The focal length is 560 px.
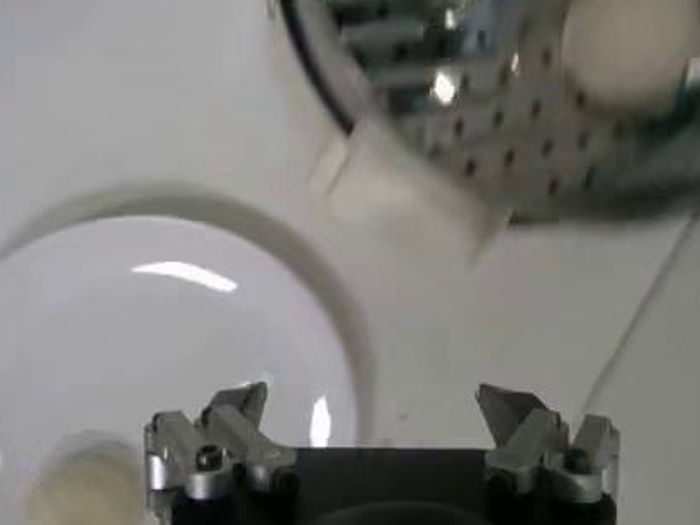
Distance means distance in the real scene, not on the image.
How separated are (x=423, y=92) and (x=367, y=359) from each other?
23.9 cm

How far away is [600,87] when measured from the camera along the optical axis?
0.312m

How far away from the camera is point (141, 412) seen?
43.4cm

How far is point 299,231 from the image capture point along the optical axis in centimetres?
44.9

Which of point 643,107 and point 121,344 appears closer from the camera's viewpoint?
point 643,107

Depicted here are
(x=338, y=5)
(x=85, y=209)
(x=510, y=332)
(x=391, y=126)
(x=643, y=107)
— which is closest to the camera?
(x=391, y=126)

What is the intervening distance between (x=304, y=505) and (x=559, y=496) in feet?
0.219

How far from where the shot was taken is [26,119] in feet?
1.320

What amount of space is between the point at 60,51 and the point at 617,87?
377 millimetres

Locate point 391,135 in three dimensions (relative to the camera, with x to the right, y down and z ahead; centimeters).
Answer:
(1.8, -5.7, 24.8)

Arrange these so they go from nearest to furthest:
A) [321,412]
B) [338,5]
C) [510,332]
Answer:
[338,5]
[321,412]
[510,332]

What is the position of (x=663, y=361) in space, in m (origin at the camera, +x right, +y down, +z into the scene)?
(0.295, 0.093, 0.521)

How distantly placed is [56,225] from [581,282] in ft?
1.442

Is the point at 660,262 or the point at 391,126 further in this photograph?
the point at 660,262

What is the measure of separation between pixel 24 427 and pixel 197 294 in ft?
0.537

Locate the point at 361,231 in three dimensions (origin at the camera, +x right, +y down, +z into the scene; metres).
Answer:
(0.009, -0.025, 0.457)

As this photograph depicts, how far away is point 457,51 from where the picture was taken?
1.025ft

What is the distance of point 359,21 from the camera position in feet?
0.981

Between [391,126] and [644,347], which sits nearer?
[391,126]

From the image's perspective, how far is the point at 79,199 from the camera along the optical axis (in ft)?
1.360

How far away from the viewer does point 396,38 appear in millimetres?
304

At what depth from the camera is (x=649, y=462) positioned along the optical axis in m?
0.529

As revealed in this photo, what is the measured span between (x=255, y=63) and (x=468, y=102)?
0.192 m
